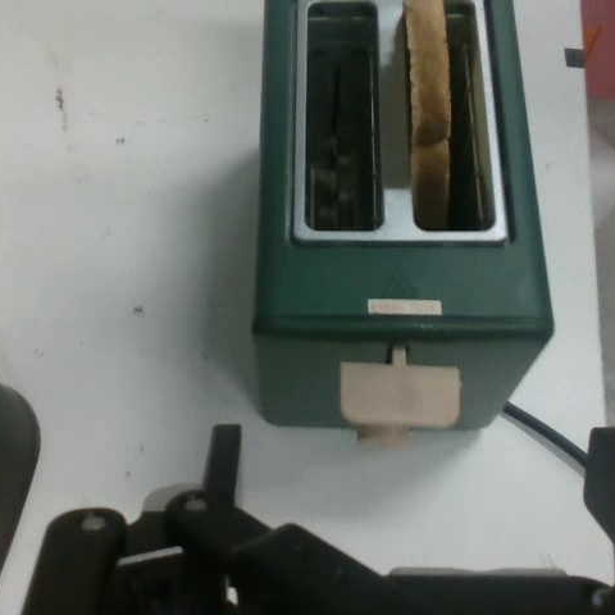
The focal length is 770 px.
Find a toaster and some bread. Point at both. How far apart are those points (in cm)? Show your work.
Toaster: at (400, 277), depth ≈ 33.2 cm
Bread: at (427, 98), depth ≈ 31.8 cm
Gap across the image ≈ 7.3 cm
Depth gap = 33.2 - 31.8 = 1.4 cm
Straight-line distance = sqrt(gap across the image^2 + depth gap^2) = sqrt(7.3^2 + 1.4^2) = 7.4 cm
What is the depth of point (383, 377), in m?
0.331
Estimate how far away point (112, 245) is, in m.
0.531
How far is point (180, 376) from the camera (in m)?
0.490
